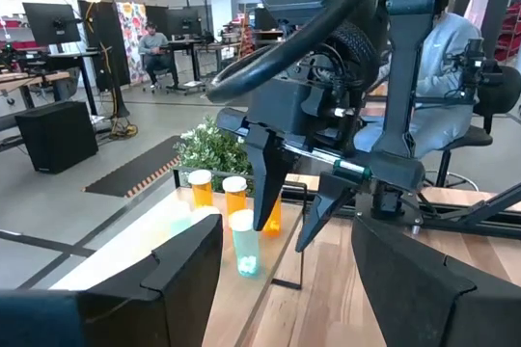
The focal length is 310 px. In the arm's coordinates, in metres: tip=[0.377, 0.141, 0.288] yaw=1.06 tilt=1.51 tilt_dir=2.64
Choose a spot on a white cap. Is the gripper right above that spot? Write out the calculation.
White cap: pixel (234, 183)
Where the gripper would land: below the image
Gap right in the image ≈ -0.051 m
Gap up in the image ≈ 0.233 m
Image right, in the arm's axes = (cos(yaw), sin(yaw)) = (cos(1.06), sin(1.06)) = (0.489, 0.872)
Image up, in the arm's axes = (-sin(yaw), cos(yaw)) = (-0.872, 0.489)
Move = gap right · image right + gap up · image up = -0.051 · (0.489, 0.872) + 0.233 · (-0.872, 0.489) = (-0.228, 0.069) m
New position = tip + move = (0.377, 0.141) + (-0.228, 0.069) = (0.149, 0.210) m
Length of the move = √((-0.228)² + 0.069²) = 0.238 m
Lined up (within 0.02 m)? 0.238 ≥ 0.02, so no
